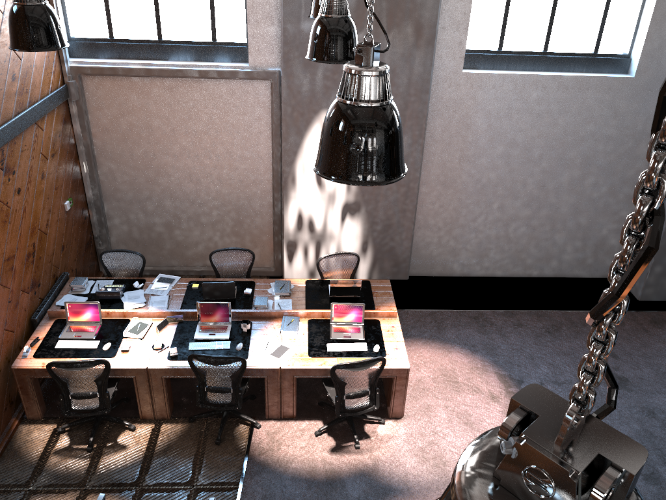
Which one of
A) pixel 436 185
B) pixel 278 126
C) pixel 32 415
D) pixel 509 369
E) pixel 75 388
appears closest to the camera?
pixel 75 388

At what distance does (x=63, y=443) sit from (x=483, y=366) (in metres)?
4.90

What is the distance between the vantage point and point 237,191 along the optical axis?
830cm

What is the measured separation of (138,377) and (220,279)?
1.81 metres

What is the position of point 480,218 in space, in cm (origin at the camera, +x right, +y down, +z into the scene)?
(223, -47, 868)

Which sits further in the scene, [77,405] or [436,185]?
[436,185]

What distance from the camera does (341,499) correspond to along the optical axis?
18.1 feet

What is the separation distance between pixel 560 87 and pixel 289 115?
367 centimetres

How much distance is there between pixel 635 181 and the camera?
8.49 m

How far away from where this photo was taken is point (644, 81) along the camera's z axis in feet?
25.5

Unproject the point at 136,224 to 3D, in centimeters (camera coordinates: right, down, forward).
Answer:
(-290, -37, 850)

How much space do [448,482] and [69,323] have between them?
14.6 feet

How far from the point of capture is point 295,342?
21.0 ft

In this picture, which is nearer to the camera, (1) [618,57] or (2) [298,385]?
(2) [298,385]

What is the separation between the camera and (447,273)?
30.0ft

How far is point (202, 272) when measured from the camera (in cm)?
888

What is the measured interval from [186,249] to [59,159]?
2230mm

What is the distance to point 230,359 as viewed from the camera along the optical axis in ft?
18.6

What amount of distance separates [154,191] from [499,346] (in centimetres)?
525

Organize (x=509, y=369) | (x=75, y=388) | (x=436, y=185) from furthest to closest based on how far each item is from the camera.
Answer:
(x=436, y=185)
(x=509, y=369)
(x=75, y=388)

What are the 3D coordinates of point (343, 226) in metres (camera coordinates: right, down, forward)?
(0.15, -0.34, 8.28)

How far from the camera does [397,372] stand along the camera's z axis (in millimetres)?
6128

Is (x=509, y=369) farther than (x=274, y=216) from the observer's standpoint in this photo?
No
